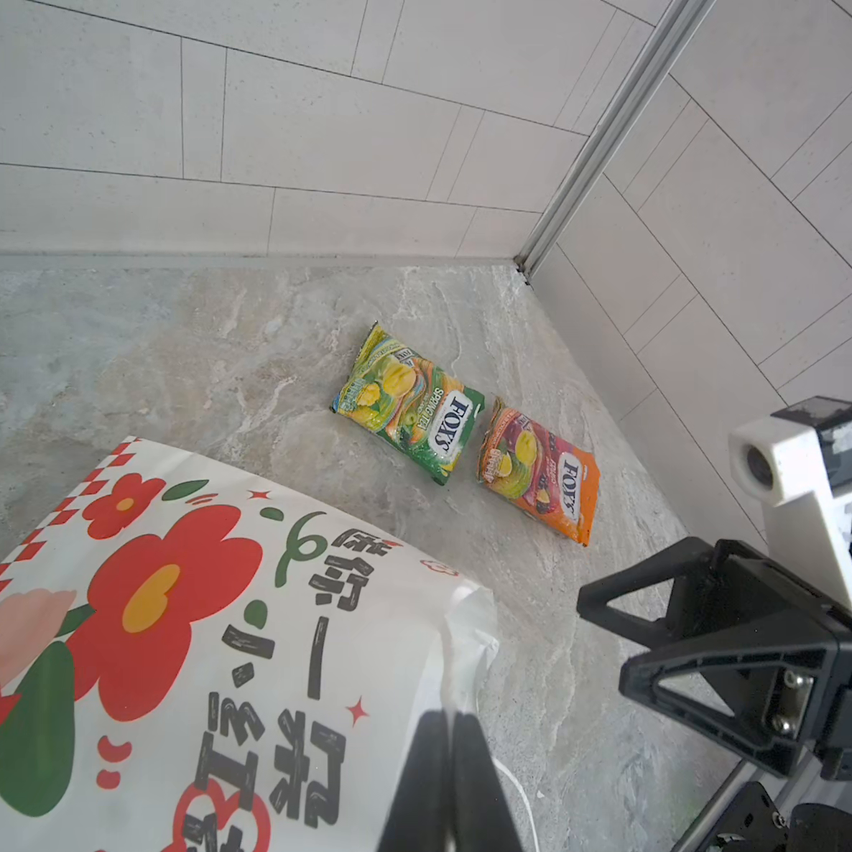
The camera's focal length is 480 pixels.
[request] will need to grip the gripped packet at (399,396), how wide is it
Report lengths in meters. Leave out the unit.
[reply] 0.152
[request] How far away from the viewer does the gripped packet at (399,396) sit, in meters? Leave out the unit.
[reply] 0.540
